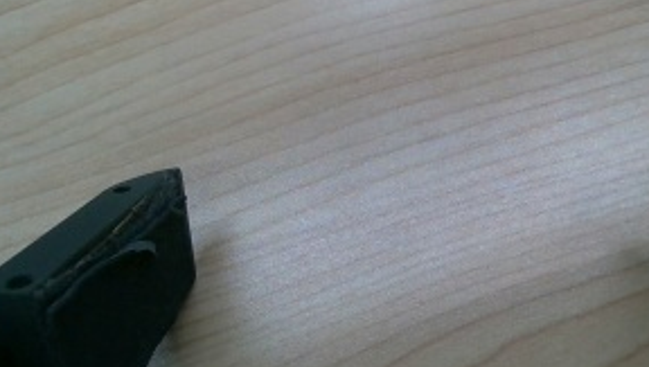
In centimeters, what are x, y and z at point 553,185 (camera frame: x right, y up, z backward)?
(4.9, 0.0, -10.0)

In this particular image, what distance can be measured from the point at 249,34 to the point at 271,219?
0.050m

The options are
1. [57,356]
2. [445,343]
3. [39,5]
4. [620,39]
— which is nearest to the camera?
[57,356]

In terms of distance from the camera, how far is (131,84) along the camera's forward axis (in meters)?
0.123

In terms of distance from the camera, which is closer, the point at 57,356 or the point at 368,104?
the point at 57,356

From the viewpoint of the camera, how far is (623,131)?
0.336 feet

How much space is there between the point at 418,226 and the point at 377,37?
0.164 ft

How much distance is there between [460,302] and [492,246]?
0.044 feet

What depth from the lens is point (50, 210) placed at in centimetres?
11.3

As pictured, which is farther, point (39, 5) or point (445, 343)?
point (39, 5)

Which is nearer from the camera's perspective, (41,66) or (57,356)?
(57,356)

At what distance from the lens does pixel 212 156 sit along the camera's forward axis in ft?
0.370

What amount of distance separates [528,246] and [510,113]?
1.24 inches

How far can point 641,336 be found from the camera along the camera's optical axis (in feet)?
0.280

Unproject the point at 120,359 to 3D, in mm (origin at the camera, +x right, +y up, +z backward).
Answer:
(-28, -25, -73)

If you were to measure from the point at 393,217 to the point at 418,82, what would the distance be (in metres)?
0.034

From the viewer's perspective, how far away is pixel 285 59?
121 millimetres

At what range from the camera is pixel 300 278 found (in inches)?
3.90

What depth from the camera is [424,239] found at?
9.9 centimetres

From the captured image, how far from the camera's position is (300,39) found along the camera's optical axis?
12.3 cm

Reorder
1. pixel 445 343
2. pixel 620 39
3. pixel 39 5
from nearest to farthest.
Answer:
pixel 445 343 < pixel 620 39 < pixel 39 5

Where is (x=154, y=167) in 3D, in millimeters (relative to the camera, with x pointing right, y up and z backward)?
(-37, 4, -114)

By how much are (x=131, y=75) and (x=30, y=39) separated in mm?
31
